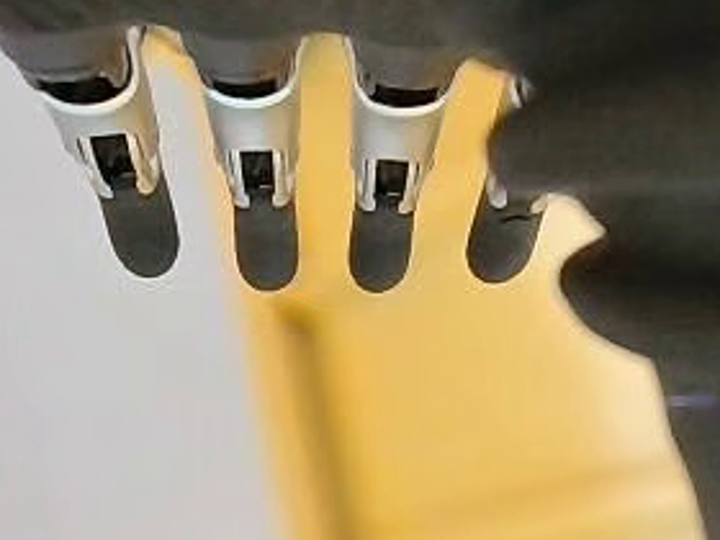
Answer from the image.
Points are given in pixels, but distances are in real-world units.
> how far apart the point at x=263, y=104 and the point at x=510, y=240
7.4 centimeters
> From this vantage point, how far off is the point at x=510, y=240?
18.3 centimeters
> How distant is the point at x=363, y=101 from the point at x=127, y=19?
5.3 centimeters
